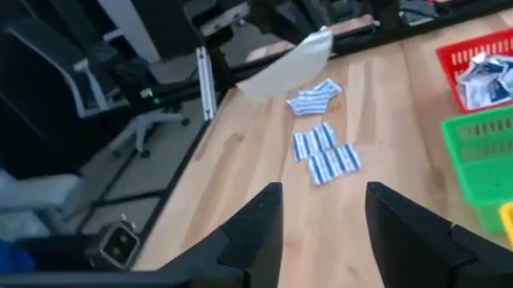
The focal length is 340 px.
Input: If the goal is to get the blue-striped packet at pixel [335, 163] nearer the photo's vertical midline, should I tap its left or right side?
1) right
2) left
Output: 1)
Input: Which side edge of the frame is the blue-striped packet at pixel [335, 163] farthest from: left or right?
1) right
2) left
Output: 2)
